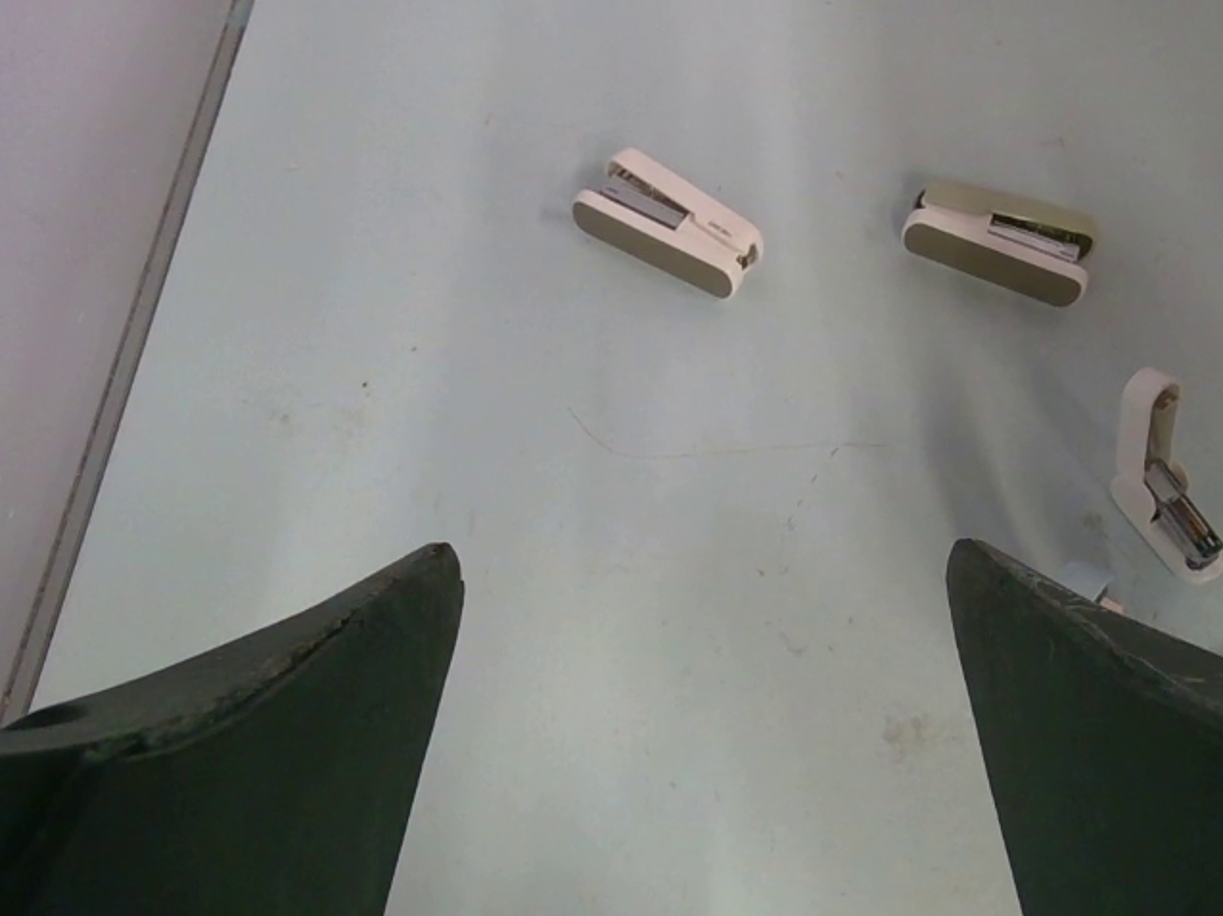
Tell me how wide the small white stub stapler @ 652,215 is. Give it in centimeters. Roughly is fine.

5 cm.

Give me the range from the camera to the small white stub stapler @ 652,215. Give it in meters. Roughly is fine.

0.45 m.

